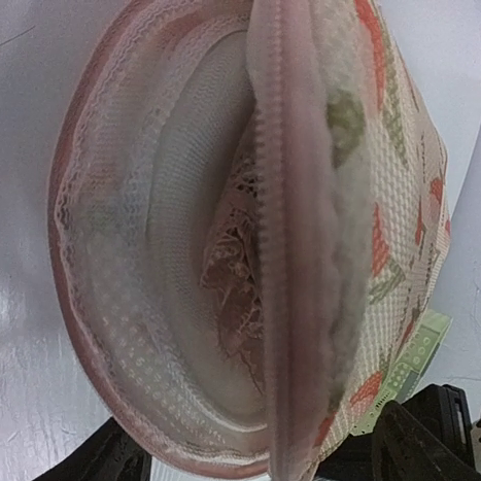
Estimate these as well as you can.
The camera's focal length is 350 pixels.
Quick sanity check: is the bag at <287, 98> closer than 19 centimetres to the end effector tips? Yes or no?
yes
